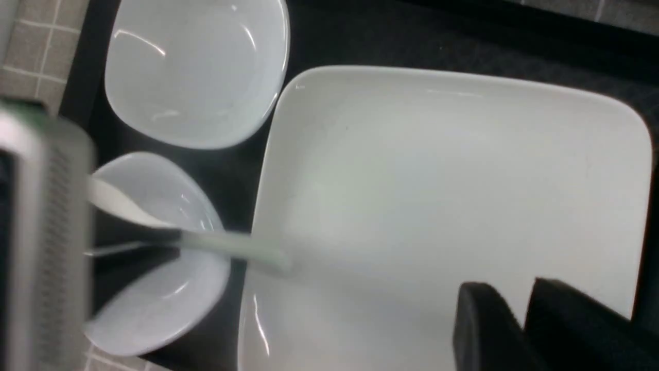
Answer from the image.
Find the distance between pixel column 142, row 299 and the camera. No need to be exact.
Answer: 0.33 meters.
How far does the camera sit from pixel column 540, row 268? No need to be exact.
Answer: 0.30 meters.
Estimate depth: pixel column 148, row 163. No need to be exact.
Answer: 0.32 meters.
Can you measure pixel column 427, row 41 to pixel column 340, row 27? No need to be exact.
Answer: 0.06 meters.
